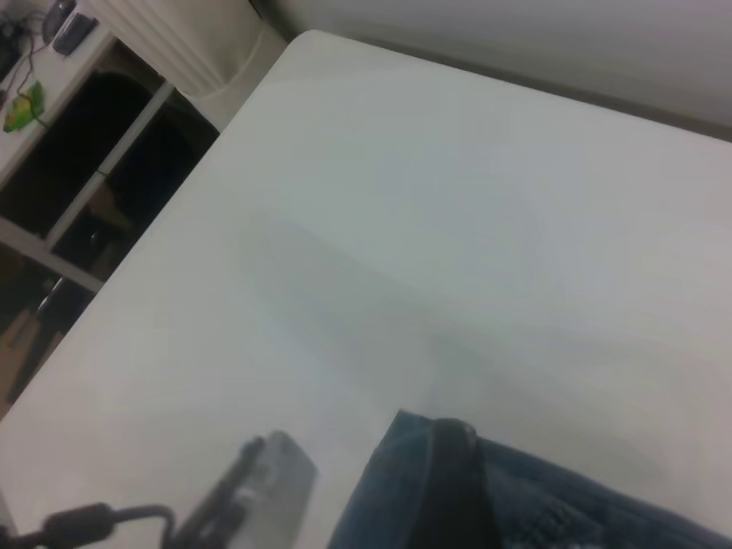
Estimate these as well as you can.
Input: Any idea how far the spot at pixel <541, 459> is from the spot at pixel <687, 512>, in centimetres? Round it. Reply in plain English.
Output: The direct distance between the spot at pixel <541, 459> and the spot at pixel <687, 512> works out to 8 cm.
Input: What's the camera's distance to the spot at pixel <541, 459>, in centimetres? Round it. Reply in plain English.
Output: The spot at pixel <541, 459> sits 42 cm from the camera.
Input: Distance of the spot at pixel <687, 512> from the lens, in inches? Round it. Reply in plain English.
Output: The estimated depth of the spot at pixel <687, 512> from the camera is 14 in.
